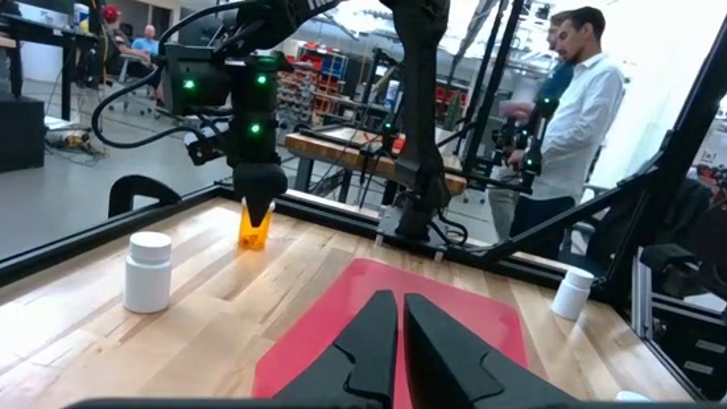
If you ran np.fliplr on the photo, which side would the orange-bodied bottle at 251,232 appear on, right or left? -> right
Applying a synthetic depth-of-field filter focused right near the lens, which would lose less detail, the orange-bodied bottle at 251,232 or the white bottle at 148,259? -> the white bottle
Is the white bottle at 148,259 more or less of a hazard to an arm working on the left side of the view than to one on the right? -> more
